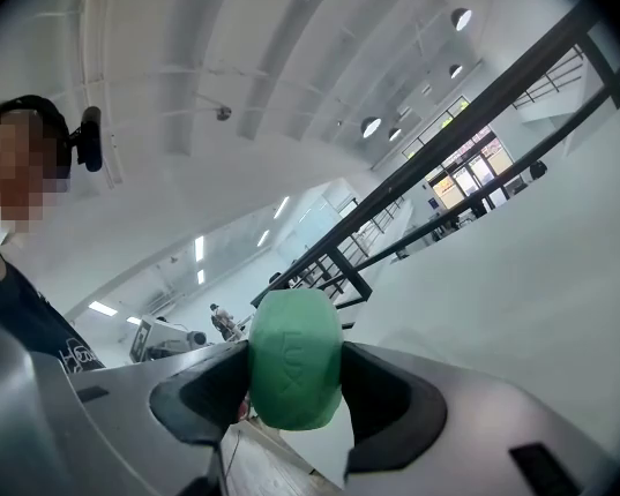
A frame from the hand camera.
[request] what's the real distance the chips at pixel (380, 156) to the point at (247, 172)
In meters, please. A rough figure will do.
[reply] Can't see any chips.
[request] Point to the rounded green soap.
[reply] (293, 359)
